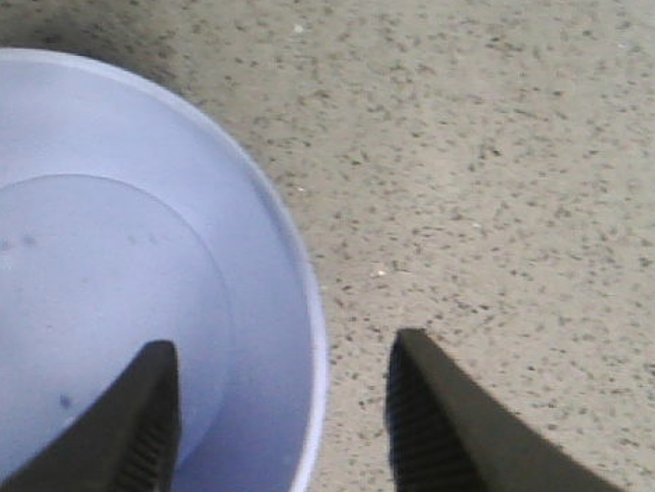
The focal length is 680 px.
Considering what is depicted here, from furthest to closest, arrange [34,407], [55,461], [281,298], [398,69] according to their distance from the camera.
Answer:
[398,69] → [34,407] → [281,298] → [55,461]

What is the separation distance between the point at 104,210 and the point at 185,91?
0.051 m

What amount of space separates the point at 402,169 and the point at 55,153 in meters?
0.118

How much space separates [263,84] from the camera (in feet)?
0.790

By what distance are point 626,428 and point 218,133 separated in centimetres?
18.0

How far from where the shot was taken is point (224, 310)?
0.223 meters

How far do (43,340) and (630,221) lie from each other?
20.9cm

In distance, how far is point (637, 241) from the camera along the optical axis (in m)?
0.255

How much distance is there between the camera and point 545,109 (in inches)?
9.95

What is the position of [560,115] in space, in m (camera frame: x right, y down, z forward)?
(0.085, -0.048, 0.253)

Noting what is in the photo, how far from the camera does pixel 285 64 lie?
0.242 metres

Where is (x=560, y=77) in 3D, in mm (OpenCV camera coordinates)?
(85, -62, 254)

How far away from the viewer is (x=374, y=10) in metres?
0.247

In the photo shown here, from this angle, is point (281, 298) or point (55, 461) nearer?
point (55, 461)

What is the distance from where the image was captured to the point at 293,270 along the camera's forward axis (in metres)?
0.170

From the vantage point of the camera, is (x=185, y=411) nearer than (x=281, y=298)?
No

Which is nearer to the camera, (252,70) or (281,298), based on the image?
(281,298)

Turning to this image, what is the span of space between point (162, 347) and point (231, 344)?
116mm

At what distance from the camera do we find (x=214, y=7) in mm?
240

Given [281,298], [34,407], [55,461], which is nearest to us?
[55,461]

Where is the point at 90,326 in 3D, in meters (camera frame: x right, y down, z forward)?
(-0.079, 0.027, 0.226)

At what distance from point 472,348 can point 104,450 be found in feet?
0.602

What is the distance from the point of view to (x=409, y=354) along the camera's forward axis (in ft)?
0.346
